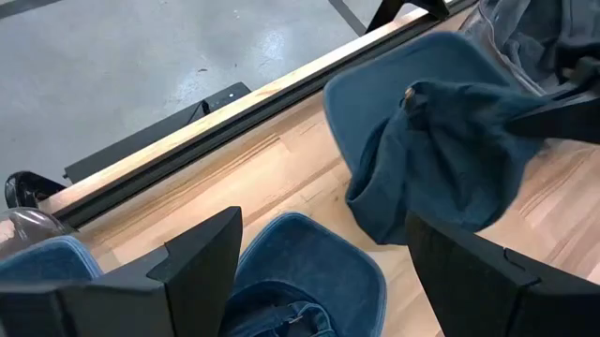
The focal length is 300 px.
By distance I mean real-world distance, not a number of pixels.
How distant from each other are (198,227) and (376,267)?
0.877 ft

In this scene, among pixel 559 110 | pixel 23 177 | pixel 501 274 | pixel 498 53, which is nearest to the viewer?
pixel 501 274

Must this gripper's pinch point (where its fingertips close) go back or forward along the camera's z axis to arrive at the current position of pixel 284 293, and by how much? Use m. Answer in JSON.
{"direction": "forward", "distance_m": 0.200}

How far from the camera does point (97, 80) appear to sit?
49.80 inches

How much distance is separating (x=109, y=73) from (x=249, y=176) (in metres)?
1.270

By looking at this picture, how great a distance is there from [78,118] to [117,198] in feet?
3.753

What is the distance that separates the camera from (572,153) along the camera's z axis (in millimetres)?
468

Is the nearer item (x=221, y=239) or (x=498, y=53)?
(x=221, y=239)

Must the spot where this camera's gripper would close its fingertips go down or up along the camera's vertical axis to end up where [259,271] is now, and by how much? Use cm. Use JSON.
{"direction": "down", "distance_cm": 7.7}

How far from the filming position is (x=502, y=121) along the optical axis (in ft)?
0.882

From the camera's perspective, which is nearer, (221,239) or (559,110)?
(221,239)

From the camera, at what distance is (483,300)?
6.7cm

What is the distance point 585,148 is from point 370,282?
44.1 cm

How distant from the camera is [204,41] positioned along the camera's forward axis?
4.654 feet

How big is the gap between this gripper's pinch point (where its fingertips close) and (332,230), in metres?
0.256

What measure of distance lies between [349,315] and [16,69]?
5.313 feet

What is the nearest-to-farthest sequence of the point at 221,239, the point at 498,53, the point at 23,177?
the point at 221,239
the point at 23,177
the point at 498,53

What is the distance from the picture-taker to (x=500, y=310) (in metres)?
0.063

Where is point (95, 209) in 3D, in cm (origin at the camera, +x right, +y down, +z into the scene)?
(-21.2, 3.9, 30.8)

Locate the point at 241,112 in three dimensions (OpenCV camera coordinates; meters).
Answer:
(-0.074, -0.071, 0.369)

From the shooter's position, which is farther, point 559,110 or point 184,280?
point 559,110

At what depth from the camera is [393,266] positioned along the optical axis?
1.178 ft

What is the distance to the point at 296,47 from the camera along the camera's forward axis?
1494mm

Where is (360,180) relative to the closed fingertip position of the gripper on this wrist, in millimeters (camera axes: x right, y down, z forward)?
(46, -11, 184)

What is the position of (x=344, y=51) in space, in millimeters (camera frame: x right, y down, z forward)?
(61, -172, 436)

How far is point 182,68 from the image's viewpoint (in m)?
1.347

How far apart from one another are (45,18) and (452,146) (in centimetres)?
176.8
